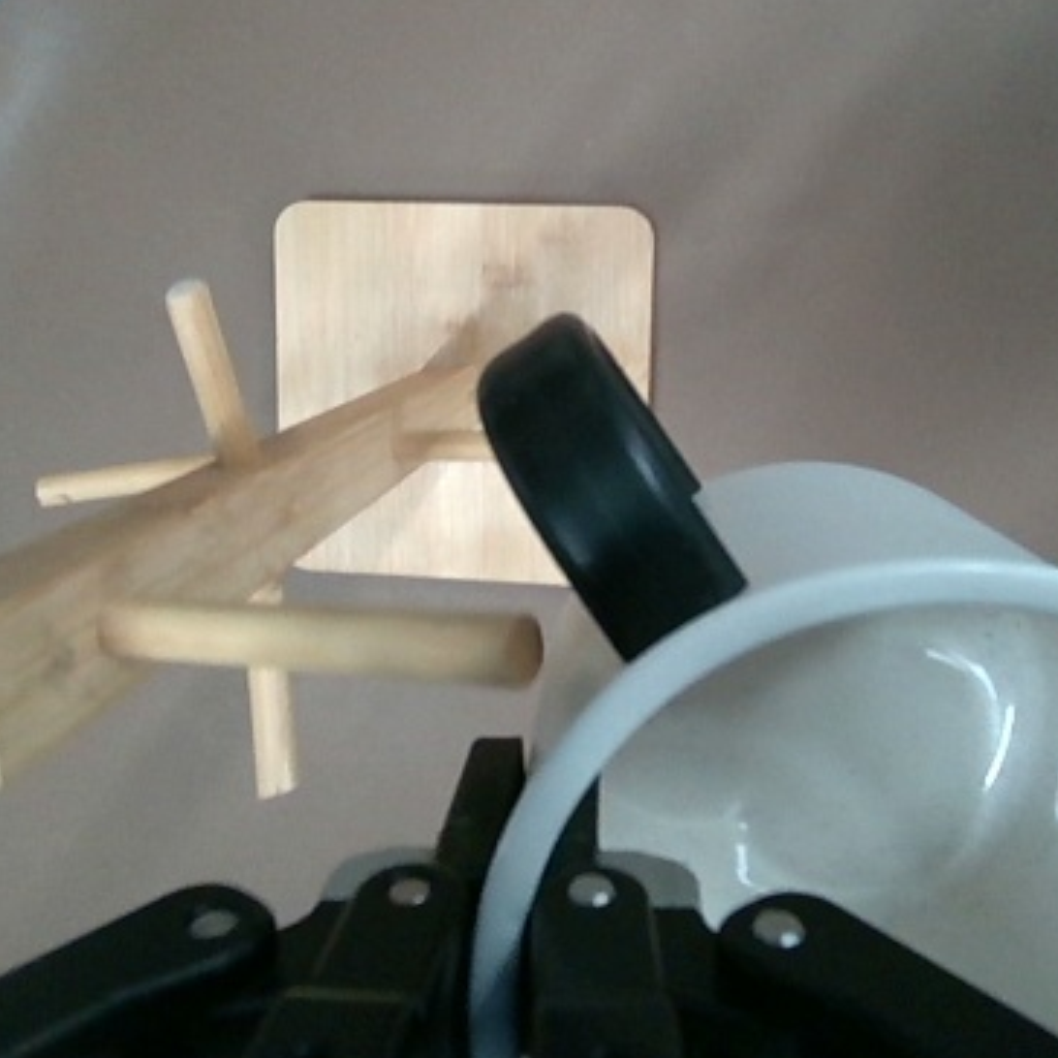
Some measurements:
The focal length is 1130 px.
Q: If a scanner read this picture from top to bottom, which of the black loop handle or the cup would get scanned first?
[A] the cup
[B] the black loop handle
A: [B] the black loop handle
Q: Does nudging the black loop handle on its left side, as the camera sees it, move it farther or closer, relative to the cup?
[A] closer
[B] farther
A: [A] closer
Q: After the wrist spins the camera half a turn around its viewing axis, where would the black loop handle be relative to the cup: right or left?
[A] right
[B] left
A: [A] right
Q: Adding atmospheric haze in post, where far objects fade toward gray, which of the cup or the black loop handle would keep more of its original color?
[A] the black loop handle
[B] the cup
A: [A] the black loop handle
